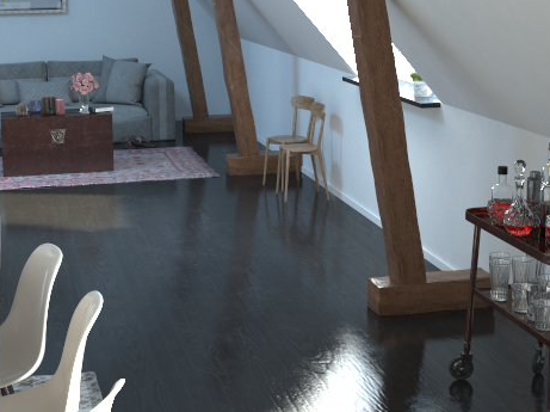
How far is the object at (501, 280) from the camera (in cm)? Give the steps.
Endpoints: (500, 252), (500, 302)
True size ≈ 19.7 cm
Size in pixels = 302 - 252 = 50 px
Focal length ≈ 1060 px
Depth = focal length · true size / size in pixels = 1060 · 19.7 / 50 = 417.6 cm
